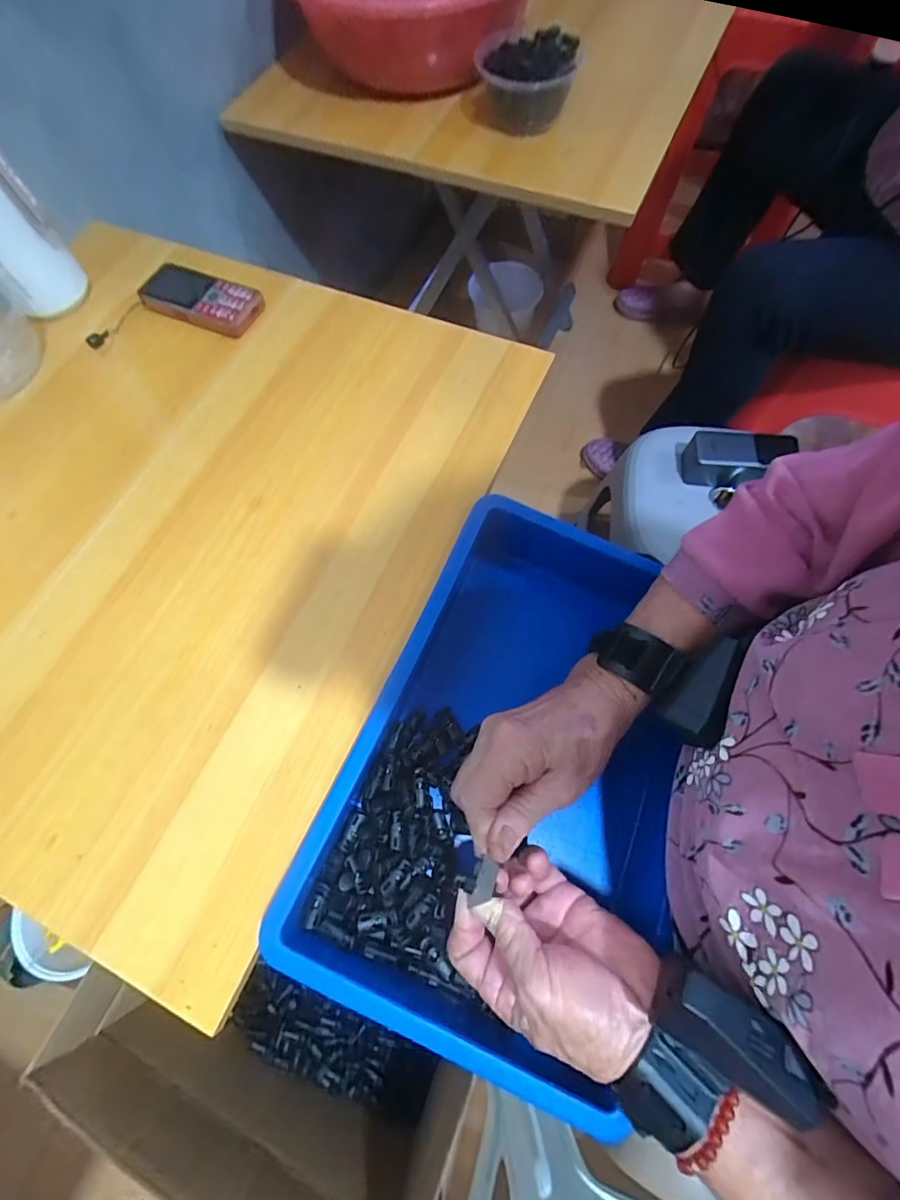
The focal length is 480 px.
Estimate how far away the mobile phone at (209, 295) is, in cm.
51.7
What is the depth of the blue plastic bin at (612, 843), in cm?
38.6
